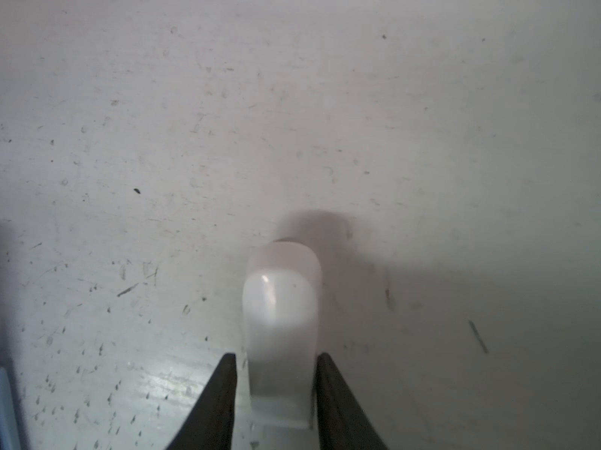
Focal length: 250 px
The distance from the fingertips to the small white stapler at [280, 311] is 1.1 inches.
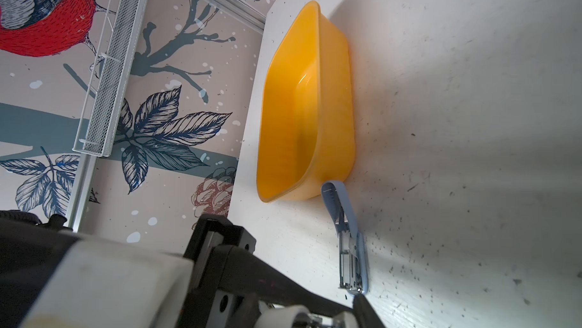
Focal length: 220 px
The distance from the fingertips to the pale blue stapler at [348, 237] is 5.3 inches.
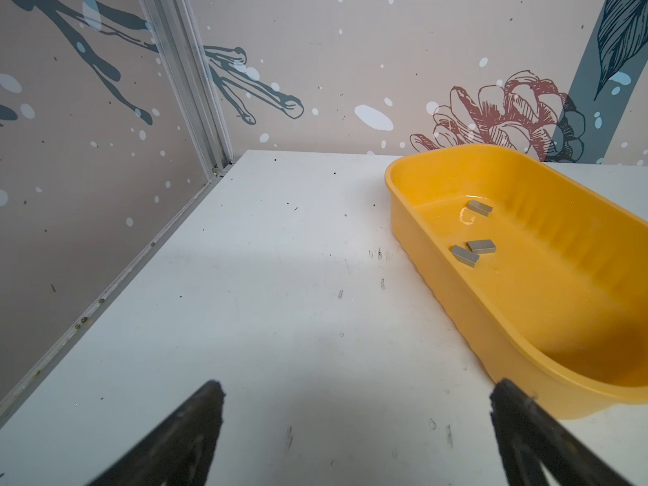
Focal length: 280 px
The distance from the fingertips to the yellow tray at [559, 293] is 9.2 inches.
